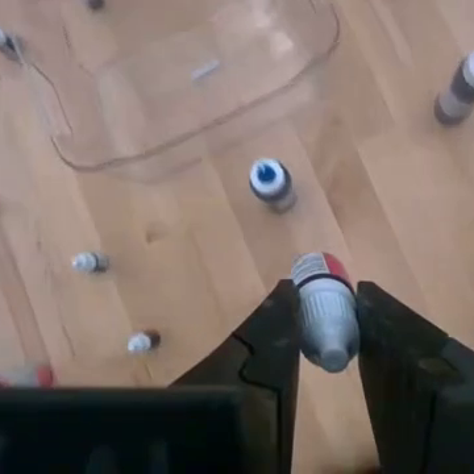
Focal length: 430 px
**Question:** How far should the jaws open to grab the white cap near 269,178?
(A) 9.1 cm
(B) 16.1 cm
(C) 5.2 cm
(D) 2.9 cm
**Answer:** D

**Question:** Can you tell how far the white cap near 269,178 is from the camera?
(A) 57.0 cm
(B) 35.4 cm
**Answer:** B

